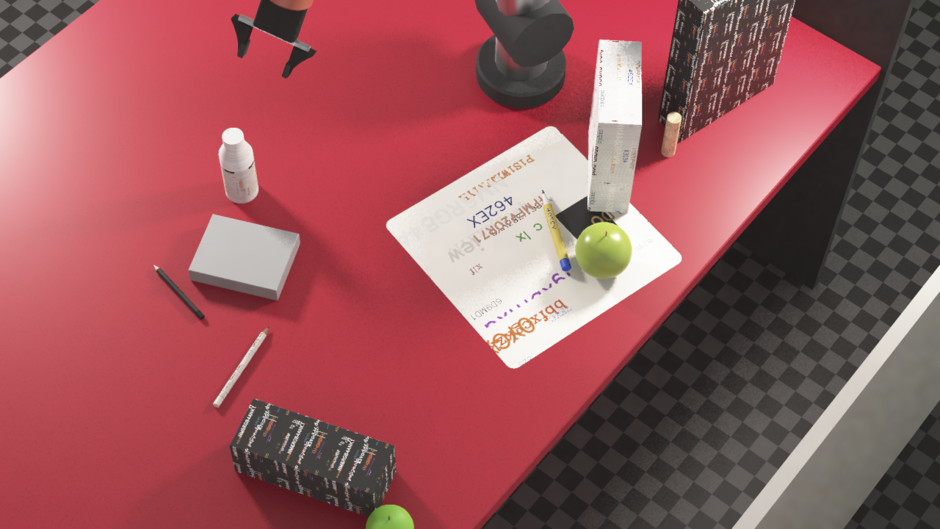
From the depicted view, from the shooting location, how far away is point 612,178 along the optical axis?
2348 millimetres

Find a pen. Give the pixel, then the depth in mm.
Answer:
[240,368], 2251 mm

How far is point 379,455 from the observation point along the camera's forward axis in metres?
2.109

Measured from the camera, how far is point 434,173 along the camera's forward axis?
2.452 metres

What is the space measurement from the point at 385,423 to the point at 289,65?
0.499m

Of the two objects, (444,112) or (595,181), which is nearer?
(595,181)

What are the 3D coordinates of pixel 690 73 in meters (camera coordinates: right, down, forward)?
(0.316, -0.274, 2.367)

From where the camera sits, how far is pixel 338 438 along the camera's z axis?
2.121 m

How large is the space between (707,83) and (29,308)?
102.1 cm

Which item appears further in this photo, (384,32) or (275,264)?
(384,32)

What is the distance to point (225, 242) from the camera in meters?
2.346

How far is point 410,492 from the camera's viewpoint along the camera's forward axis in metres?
2.160

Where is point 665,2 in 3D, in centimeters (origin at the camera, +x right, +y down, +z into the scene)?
(31.4, -42.0, 264.9)

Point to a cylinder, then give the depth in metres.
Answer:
(671, 134), 2.430 metres

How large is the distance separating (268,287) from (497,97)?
0.479 meters

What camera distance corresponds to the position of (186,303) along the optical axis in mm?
2313

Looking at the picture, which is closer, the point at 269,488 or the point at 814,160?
the point at 269,488

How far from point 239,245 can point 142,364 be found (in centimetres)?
21.9

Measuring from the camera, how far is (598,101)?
2268 millimetres
